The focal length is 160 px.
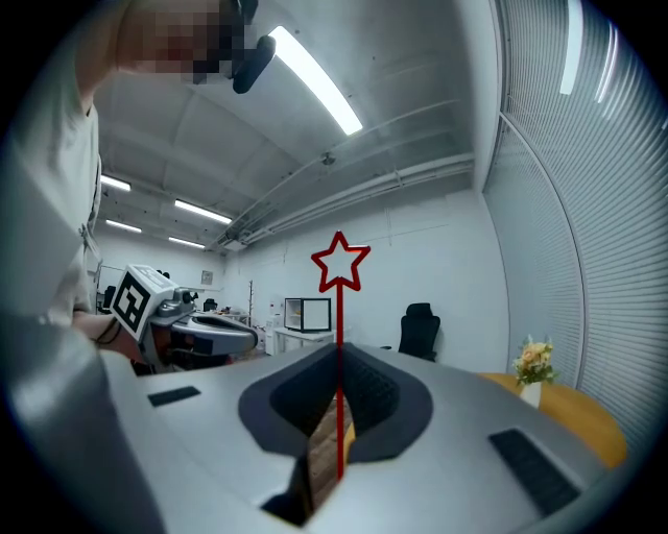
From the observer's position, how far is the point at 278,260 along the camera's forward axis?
3731 mm

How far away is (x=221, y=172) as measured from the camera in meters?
2.631

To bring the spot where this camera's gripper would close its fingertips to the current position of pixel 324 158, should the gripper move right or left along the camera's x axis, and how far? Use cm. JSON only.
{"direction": "left", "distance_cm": 15.6}

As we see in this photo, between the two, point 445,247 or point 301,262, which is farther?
point 301,262

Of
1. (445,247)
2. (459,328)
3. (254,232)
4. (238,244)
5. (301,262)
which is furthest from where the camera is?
(238,244)

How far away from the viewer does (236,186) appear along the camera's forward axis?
305.0cm

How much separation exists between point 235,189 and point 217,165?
2.418ft

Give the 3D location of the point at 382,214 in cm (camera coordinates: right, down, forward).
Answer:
(74.9, -82.9, 248.3)

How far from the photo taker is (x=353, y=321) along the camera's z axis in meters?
2.417

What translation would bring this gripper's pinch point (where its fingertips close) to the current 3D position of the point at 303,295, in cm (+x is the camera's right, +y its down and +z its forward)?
(-67.0, 57.2, 295.8)

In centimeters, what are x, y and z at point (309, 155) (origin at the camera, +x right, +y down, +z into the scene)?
(-50.2, -196.9, 250.4)

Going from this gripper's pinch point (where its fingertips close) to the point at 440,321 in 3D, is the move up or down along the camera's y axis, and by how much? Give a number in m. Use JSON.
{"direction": "down", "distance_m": 0.687}

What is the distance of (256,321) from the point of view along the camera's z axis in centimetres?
381.2

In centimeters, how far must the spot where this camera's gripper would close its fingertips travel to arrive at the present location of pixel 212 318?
20.5

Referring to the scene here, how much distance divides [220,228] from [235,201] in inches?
63.17

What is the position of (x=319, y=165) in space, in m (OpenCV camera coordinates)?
(-0.320, -1.837, 2.626)

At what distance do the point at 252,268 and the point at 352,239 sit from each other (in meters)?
3.313

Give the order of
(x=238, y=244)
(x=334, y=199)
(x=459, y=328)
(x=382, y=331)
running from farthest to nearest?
(x=238, y=244) > (x=334, y=199) > (x=382, y=331) > (x=459, y=328)

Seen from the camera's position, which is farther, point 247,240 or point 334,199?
point 247,240

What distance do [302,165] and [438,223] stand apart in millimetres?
2654

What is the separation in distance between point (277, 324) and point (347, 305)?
159.4 cm

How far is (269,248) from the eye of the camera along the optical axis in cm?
403.1

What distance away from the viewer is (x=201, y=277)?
198.51 inches

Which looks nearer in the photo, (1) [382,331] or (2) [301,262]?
(1) [382,331]

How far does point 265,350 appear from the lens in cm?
312.0

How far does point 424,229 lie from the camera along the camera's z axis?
208.1 cm

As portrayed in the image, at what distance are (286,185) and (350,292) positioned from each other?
2.595m
